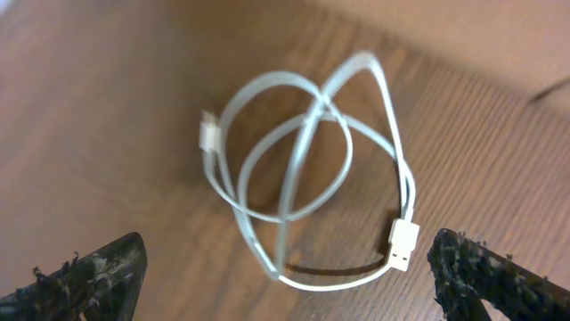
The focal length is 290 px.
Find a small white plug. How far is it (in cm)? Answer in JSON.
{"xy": [404, 231], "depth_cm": 17.6}
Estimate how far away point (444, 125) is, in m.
0.190
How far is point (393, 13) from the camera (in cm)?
18.3
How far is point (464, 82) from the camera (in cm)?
19.3
